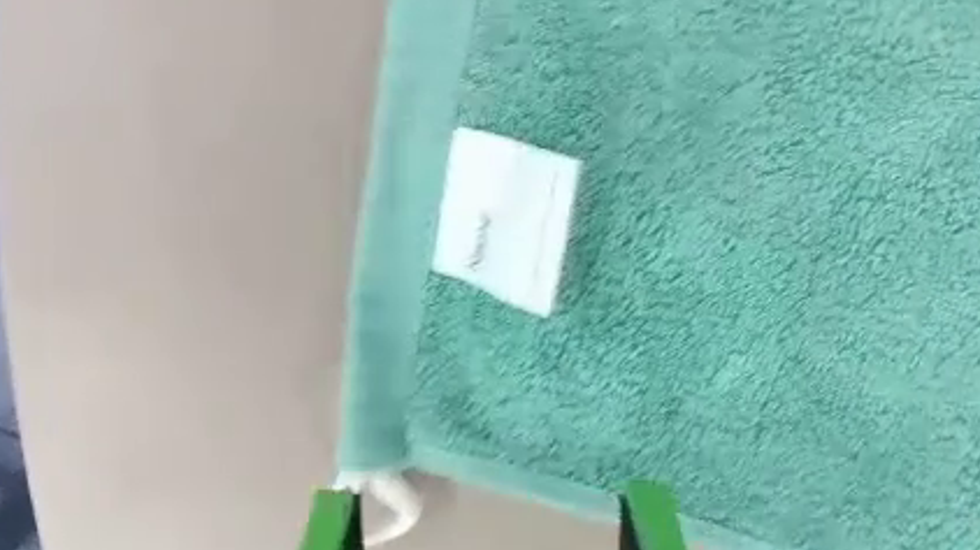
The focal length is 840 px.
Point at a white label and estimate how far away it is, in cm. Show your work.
Location: (516, 219)
Edges: (489, 294), (519, 141)
Apparent size = √((519 − 489)² + (294 − 141)²) = 156 px
Physical size ≈ 3.4 cm
Depth = focal length × physical size ÷ apparent size = 840 × 3.4 ÷ 156 = 18.3 cm
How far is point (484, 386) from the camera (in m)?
0.189
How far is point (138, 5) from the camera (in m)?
0.175
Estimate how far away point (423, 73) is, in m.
0.167
